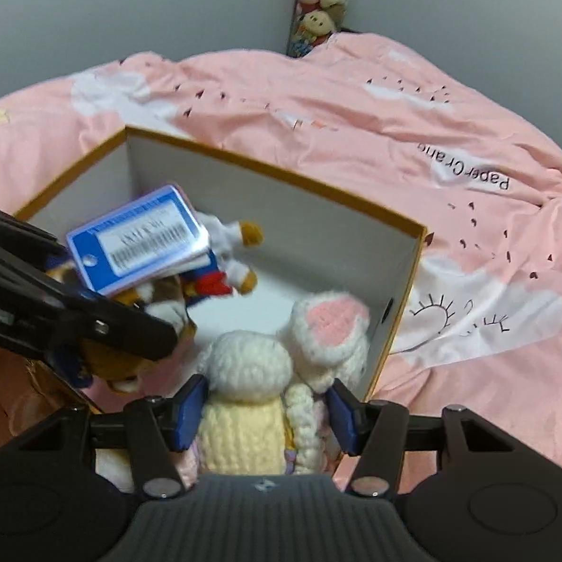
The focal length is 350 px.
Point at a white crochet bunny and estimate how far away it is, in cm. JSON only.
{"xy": [250, 369], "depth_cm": 11.2}
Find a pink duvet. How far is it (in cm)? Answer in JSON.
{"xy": [509, 218], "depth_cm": 40.7}
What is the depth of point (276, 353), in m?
0.118
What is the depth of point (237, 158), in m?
0.265
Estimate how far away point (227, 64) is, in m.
0.539
